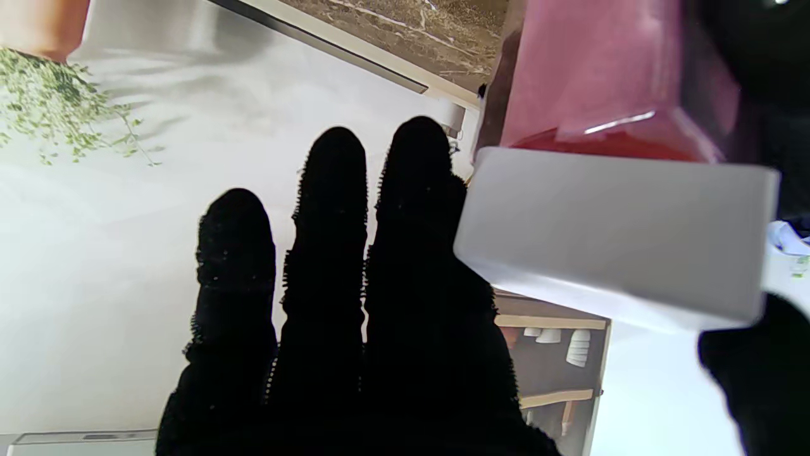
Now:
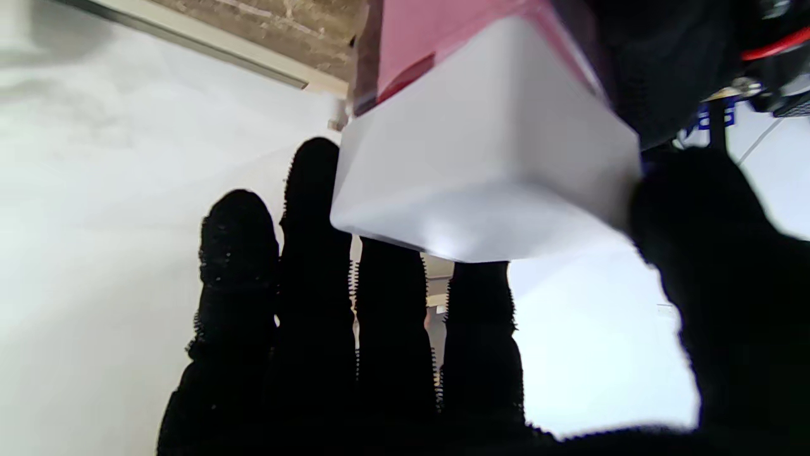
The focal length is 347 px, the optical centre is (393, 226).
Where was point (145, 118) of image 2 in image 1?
[287, 113]
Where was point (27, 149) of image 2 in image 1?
[199, 132]
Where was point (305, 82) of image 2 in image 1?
[425, 86]
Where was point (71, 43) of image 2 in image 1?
[241, 46]
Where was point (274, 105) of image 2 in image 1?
[394, 107]
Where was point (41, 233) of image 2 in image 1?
[200, 200]
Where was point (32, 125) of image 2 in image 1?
[205, 112]
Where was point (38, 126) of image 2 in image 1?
[209, 114]
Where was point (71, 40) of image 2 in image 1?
[241, 44]
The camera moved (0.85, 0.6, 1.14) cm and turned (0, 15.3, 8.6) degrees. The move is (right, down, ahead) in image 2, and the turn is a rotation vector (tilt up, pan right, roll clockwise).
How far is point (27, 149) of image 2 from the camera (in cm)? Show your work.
Match in image 1: (199, 132)
Lens distortion: too large to triangulate
Depth by eye ≈ 40.5 cm
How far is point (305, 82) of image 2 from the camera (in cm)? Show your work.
Match in image 1: (425, 86)
Lens distortion: small
With the camera's turn undone = (425, 86) rotated by (0, -15.3, -8.6) degrees = (310, 87)
Parallax in x = 310 - 305 = 5 px, too small to triangulate
Depth by eye ≈ 63.6 cm
